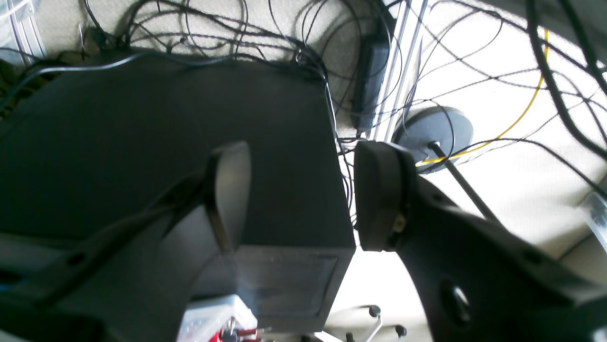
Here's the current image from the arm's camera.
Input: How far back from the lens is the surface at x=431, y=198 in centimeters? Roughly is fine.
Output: 8 centimetres.
